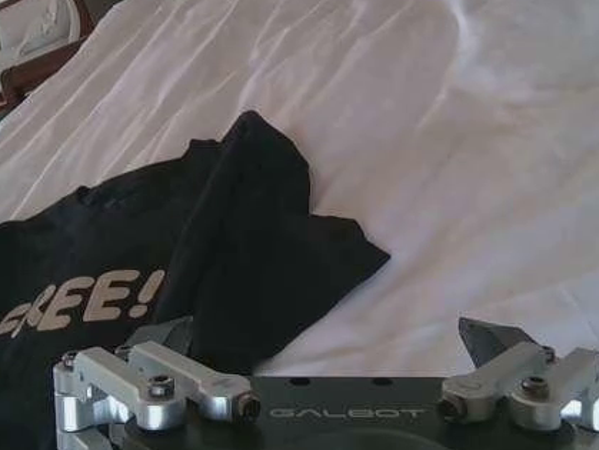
Q1. Find the distance between the surface at 135,302 and the camera.
1. 21.7 cm 2. 43.2 cm 3. 30.6 cm 4. 61.0 cm
A1. 2

Q2. What is the depth value of the surface at 513,93?
1. 164.9 cm 2. 46.9 cm 3. 309.3 cm 4. 88.0 cm
A2. 2

Q3. Give me the range from the camera to the surface at 115,323.
1. 59.7 cm 2. 29.1 cm 3. 41.7 cm
A3. 3

Q4. Tell me the distance between the camera and the surface at 60,260.
1. 25.6 cm 2. 52.7 cm
A4. 2

Q5. Depth estimate for the surface at 62,247, please.
1. 30.1 cm 2. 54.9 cm
A5. 2

